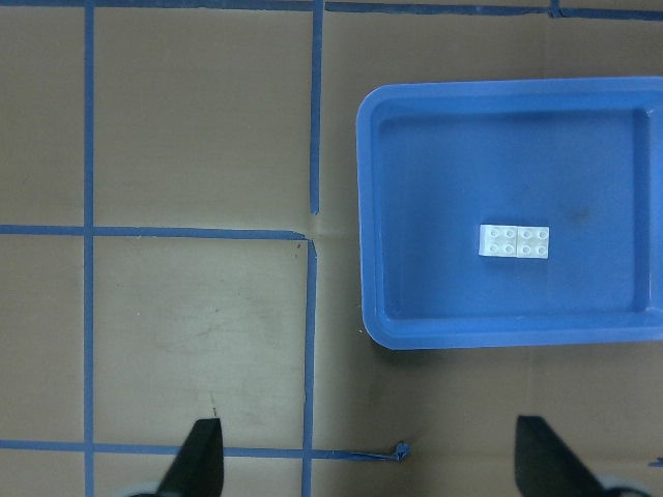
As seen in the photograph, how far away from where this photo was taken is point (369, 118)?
0.477 meters

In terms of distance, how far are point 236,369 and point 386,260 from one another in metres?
0.202

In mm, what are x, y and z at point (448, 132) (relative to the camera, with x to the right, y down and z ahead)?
(120, -125, 507)

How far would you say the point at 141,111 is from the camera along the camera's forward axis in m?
0.511

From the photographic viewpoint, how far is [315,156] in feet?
1.678

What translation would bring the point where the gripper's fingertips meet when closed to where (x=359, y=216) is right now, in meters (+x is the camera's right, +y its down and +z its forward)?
(0.014, -0.091, 0.323)

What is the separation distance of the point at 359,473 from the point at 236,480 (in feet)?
0.448

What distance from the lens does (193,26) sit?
1.657 ft

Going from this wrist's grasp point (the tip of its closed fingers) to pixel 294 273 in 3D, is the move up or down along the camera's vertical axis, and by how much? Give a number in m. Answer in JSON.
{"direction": "up", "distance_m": 0.032}

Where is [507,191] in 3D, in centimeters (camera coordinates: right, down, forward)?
(18.4, -6.3, 51.1)

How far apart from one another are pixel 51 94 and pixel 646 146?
635mm

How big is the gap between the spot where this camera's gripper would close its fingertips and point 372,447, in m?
0.402

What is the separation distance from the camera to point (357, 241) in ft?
1.692

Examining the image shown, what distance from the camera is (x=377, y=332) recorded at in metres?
0.491

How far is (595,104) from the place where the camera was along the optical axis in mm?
496

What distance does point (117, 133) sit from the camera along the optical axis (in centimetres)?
51.2

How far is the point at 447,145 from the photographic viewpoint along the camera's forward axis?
0.508m

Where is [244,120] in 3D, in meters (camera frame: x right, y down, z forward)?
(-0.095, -0.138, 0.510)

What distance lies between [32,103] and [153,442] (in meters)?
0.390

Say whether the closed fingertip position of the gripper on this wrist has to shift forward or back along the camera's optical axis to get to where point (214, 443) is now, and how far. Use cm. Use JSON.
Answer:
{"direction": "back", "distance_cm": 2.4}

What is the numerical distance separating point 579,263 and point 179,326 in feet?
1.432

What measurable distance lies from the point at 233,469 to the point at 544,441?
1.567 ft
